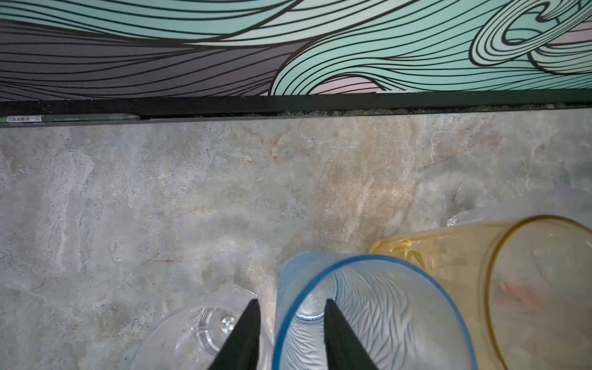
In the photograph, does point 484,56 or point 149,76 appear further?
point 484,56

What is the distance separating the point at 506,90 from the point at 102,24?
0.506m

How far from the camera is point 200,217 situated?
21.8 centimetres

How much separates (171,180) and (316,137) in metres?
0.167

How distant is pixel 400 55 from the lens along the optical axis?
23.9cm

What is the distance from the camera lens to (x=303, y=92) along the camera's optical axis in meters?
0.275

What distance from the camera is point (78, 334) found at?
0.188 m

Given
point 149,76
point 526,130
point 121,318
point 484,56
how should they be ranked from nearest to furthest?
point 121,318, point 149,76, point 484,56, point 526,130

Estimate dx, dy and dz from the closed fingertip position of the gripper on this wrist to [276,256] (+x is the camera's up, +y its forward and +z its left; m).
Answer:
(-0.015, 0.124, 0.016)

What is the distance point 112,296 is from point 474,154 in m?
0.433

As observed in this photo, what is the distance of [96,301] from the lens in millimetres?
194

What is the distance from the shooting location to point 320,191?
237 millimetres

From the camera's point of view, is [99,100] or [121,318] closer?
[121,318]

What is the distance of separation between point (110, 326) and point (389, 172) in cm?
32.2

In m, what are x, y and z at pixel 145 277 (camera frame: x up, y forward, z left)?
(-0.079, 0.202, 0.142)

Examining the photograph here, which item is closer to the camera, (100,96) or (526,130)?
(100,96)

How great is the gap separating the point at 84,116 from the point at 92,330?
20.6 cm

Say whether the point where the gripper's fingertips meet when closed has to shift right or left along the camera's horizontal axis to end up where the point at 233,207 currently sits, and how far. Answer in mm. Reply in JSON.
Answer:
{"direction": "left", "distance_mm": 62}

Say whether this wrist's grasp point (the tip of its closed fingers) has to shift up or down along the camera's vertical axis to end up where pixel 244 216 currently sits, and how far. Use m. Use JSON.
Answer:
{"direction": "up", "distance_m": 0.024}

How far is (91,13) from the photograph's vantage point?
16.7cm

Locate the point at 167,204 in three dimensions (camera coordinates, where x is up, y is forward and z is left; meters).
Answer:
(-0.014, 0.217, 0.129)

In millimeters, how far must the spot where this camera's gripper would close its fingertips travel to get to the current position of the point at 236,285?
133

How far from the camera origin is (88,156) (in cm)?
21.8

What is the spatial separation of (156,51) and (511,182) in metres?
0.432

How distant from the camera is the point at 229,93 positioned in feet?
0.860

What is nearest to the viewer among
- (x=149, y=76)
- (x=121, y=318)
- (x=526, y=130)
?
(x=121, y=318)

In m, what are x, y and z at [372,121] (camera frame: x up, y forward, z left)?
(0.079, 0.260, -0.101)
